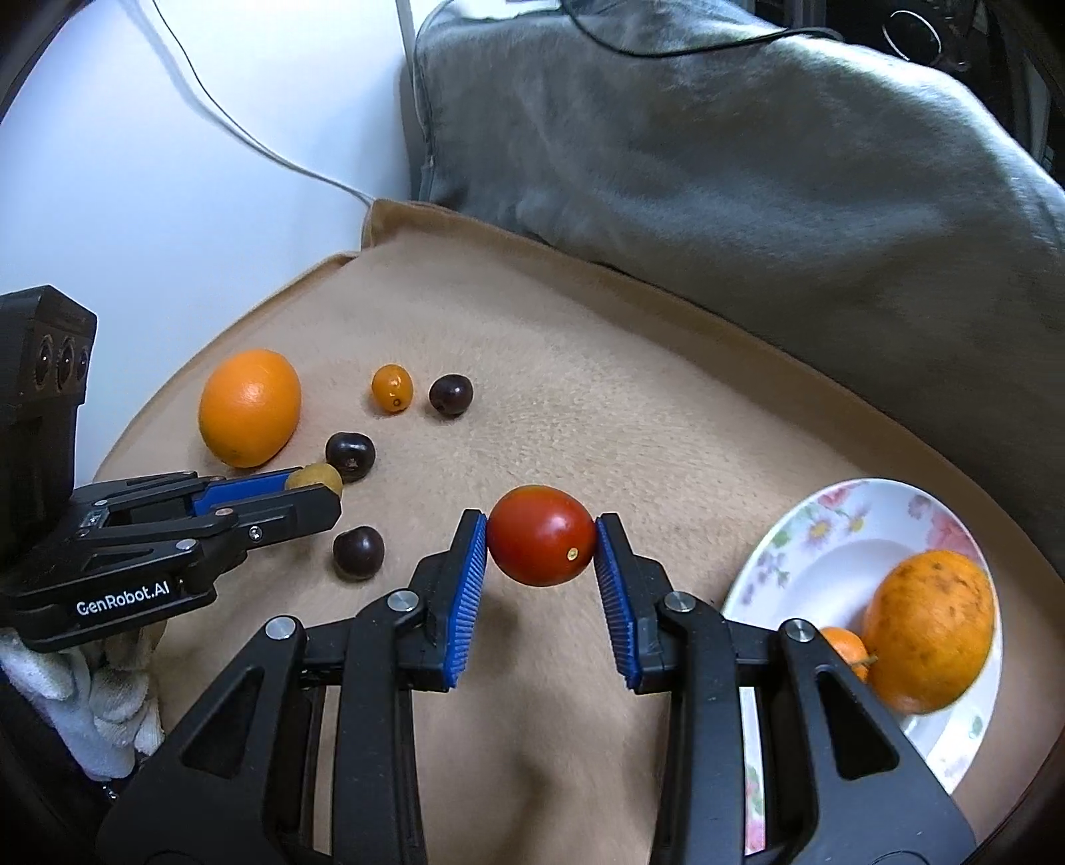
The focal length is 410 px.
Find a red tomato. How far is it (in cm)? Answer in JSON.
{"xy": [541, 544], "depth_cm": 10.6}
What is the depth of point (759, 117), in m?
0.129
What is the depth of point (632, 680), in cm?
6.7
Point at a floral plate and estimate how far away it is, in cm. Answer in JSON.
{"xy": [826, 546], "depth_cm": 13.8}
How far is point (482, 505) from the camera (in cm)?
18.9
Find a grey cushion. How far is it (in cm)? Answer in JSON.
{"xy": [733, 167], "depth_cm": 15.4}
